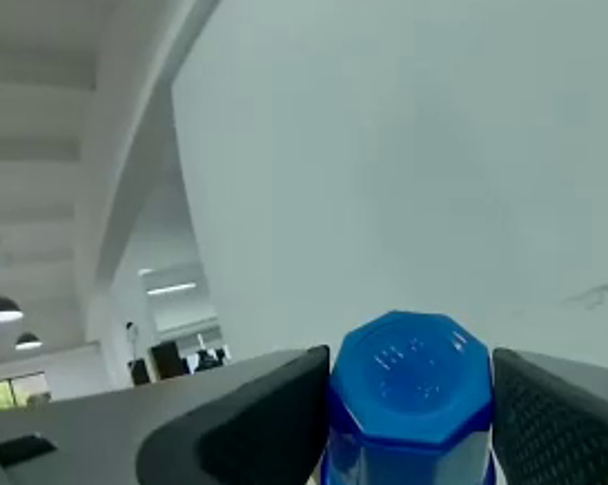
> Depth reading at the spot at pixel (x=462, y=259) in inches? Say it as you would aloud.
Seventeen inches.
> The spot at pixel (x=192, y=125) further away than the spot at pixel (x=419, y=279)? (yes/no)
Yes.
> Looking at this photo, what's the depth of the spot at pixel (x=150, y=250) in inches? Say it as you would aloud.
One hundred eighty-two inches.
